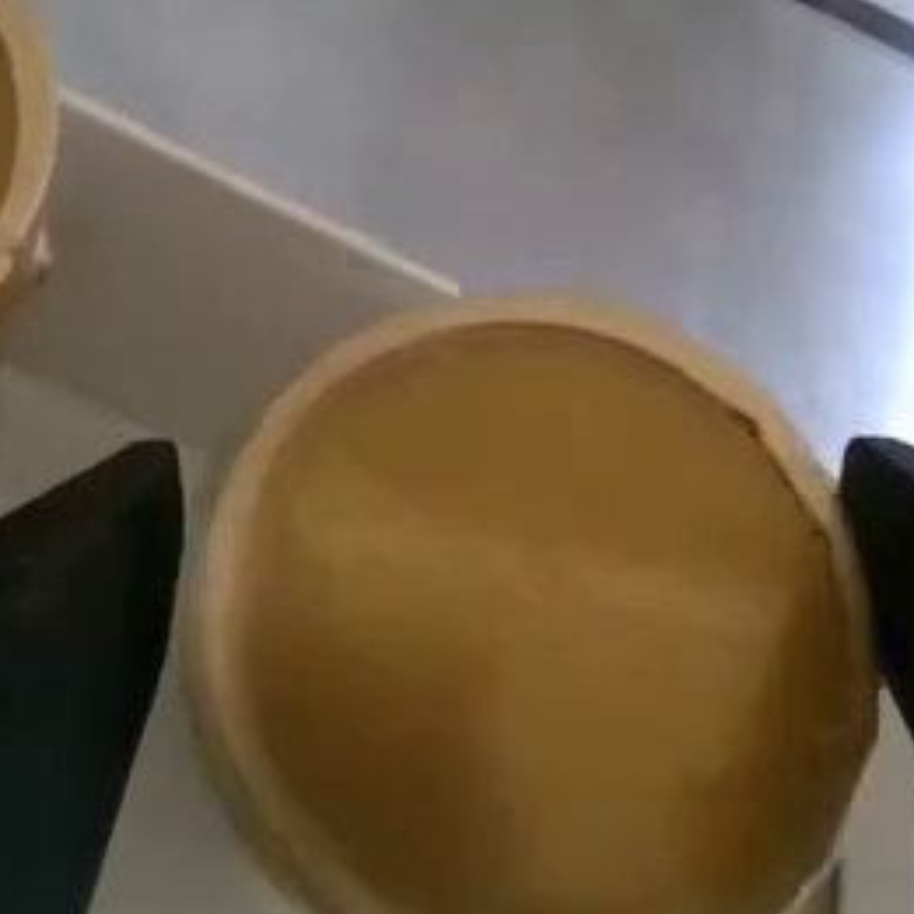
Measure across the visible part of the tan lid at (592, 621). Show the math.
Actual size ≈ 6.0 cm
Endpoints: (197, 621), (863, 621)
Size in the image = 863 - 197 = 666 px
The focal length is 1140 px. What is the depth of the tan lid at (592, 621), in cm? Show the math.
Distance = focal length * actual size / size in the image = 1140 * 6.0 / 666 = 10.3 cm
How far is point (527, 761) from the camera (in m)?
0.098
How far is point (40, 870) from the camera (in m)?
0.074
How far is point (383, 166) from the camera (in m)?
1.305
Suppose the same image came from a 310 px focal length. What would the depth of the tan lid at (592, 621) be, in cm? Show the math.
Distance = focal length * actual size / size in the image = 310 * 6.0 / 666 = 2.8 cm
